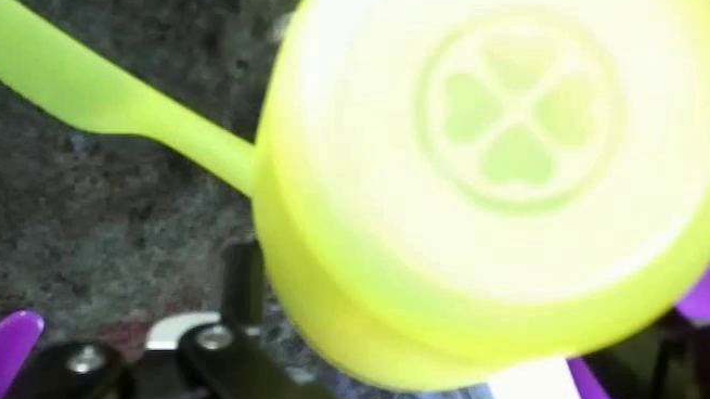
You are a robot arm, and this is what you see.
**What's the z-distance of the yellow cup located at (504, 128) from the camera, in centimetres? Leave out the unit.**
9.0

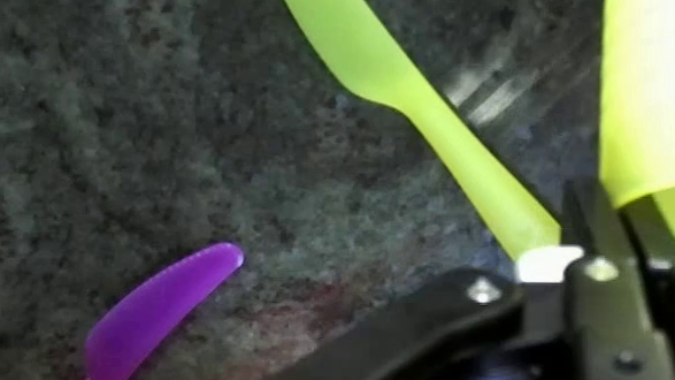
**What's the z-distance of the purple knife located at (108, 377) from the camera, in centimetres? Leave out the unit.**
34.0

